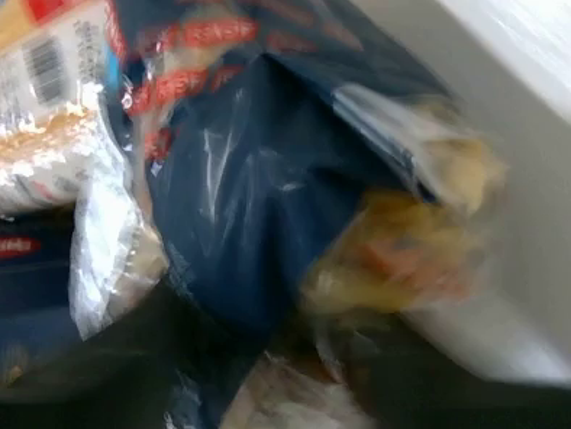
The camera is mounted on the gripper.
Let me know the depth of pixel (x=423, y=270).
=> 10.5 centimeters
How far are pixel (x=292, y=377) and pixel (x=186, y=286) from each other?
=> 2.9 centimeters
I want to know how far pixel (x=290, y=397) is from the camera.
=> 11.7 centimeters
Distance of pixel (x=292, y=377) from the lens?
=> 11.5 centimeters
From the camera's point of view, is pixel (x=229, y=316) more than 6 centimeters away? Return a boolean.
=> true
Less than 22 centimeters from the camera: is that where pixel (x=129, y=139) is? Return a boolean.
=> true
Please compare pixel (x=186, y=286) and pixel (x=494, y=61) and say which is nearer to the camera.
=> pixel (x=186, y=286)
